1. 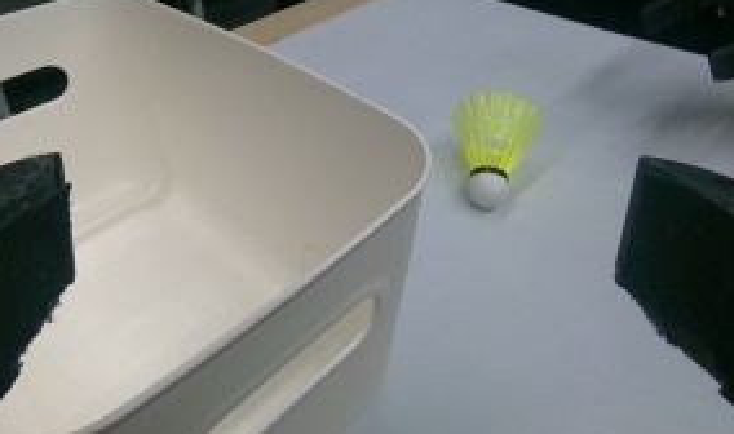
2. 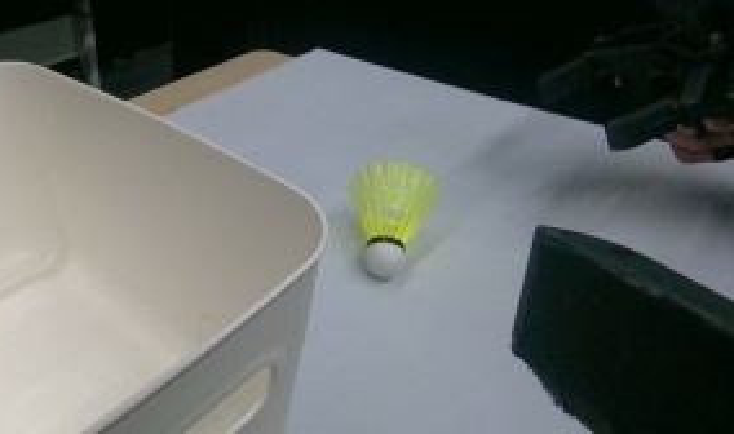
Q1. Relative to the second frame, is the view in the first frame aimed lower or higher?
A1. lower

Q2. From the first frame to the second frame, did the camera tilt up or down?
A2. up

